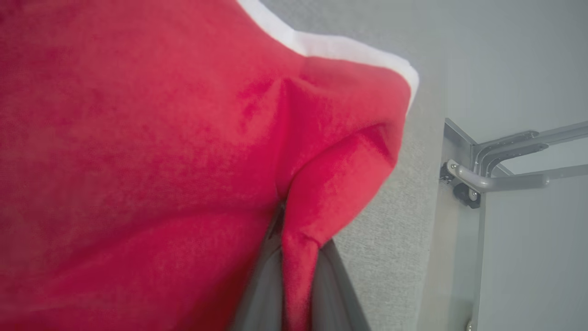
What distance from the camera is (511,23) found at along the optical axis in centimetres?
42.1

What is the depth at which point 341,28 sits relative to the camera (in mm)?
164

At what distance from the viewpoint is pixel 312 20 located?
5.91 inches

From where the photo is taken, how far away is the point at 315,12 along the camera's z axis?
6.01 inches

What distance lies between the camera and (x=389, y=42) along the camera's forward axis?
196 millimetres

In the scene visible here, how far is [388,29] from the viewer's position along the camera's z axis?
0.200m

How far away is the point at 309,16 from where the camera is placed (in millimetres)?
149

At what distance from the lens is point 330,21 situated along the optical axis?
0.160m
